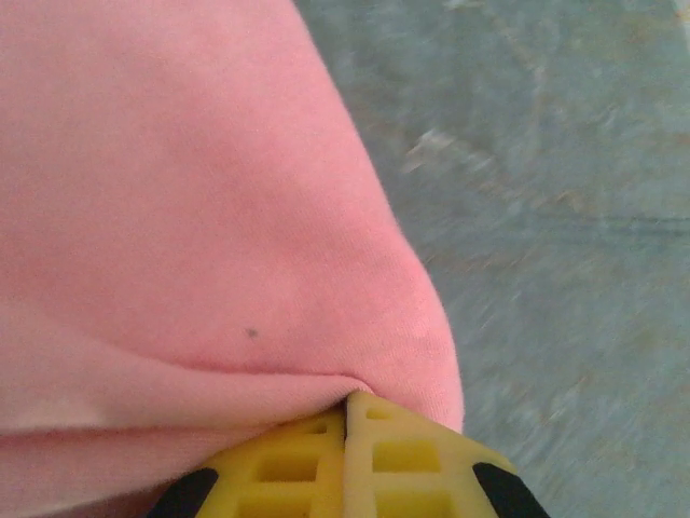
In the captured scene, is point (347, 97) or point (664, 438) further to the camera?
point (664, 438)

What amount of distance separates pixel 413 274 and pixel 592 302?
14.1 cm

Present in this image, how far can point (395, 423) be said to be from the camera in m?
0.071

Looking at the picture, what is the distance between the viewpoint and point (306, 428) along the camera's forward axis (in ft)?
0.239

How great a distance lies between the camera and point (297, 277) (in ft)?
0.254

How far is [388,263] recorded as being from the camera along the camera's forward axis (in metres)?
0.086

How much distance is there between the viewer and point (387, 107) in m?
0.099

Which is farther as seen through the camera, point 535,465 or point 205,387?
point 535,465

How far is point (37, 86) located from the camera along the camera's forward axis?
56 mm

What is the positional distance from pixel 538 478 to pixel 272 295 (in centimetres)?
16.0

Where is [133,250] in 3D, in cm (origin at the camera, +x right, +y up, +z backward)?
(-3.1, 0.1, -6.4)

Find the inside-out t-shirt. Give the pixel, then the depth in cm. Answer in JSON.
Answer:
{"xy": [184, 216], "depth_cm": 6.7}

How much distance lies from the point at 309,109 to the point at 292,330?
0.134ft

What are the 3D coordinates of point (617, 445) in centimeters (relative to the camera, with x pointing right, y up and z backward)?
(15.6, -10.4, -23.6)

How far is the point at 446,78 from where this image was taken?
112 millimetres

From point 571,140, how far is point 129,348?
0.547 ft

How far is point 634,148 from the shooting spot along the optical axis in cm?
20.6

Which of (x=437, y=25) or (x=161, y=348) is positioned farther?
(x=437, y=25)
